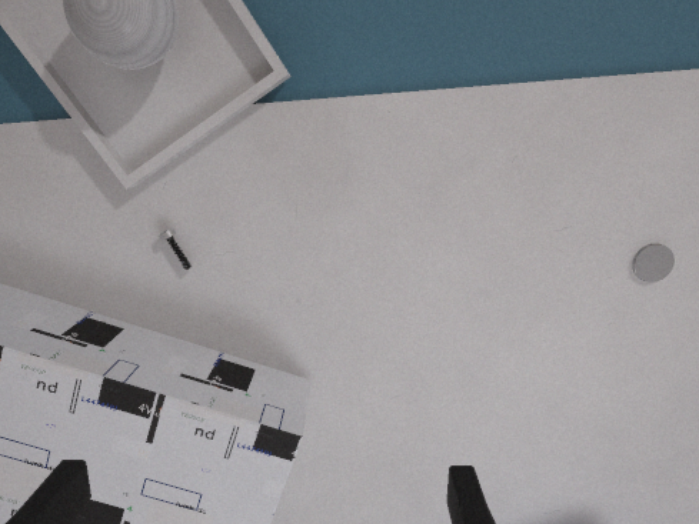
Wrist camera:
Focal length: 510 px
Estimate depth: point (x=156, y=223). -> 23.6 cm
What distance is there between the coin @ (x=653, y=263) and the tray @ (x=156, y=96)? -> 23.9 cm
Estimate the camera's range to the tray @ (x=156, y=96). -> 21.9 cm
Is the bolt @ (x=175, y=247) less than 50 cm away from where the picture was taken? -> Yes
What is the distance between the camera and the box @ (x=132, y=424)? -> 20.7 cm
